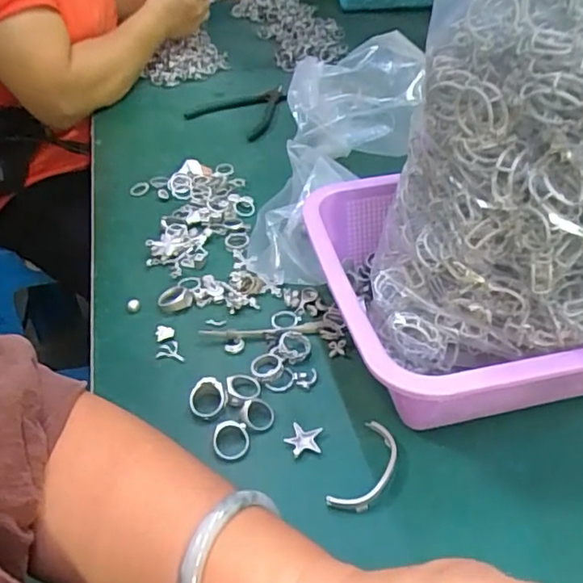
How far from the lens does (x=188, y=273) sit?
51.3 cm

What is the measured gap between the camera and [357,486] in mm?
348

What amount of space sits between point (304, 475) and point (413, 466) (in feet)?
0.227

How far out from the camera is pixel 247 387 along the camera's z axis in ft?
1.339

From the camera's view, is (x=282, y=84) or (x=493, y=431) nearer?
(x=493, y=431)

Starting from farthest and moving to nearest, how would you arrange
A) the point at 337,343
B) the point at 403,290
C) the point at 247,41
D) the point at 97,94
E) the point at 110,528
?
the point at 247,41 → the point at 97,94 → the point at 337,343 → the point at 403,290 → the point at 110,528

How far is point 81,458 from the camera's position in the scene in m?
0.288

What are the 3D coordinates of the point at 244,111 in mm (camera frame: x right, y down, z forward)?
(-63, -239, 768)

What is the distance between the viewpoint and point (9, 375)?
271 mm

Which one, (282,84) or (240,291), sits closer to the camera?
(240,291)

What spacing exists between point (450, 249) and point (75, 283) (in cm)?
78.2

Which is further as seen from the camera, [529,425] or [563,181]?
[529,425]

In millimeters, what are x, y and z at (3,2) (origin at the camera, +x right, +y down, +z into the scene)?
(-329, -330, 661)

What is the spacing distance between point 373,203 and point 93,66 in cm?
48.2

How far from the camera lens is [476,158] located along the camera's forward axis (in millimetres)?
279

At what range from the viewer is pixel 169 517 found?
26.4 centimetres

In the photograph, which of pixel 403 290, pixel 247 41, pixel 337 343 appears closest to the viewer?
pixel 403 290

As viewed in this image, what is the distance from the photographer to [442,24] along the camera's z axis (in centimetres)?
30.3

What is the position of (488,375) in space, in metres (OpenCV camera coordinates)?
(0.107, 0.046, 0.313)

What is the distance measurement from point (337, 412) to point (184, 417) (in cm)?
10.4

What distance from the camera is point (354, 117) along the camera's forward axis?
60.7 centimetres

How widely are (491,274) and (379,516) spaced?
154 mm

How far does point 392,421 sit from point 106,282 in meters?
0.273
